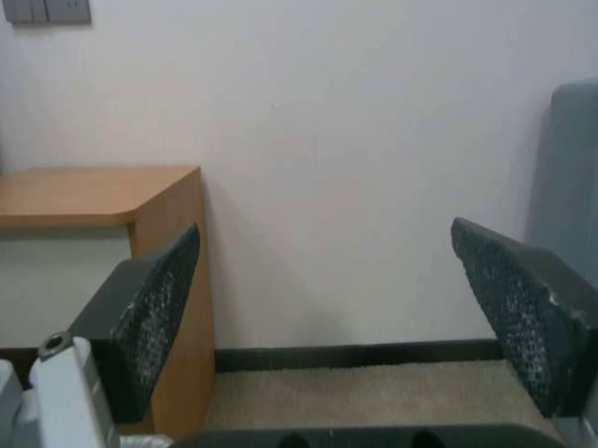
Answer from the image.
pixel column 159, row 54 depth value: 68.3 cm
camera depth of pixel column 369, row 42: 68.6 cm
pixel column 208, row 393 range from camera: 76.8 cm
camera-to-pixel column 226, row 95 distance: 70.9 cm
pixel column 144, row 207 z distance from camera: 45.2 cm
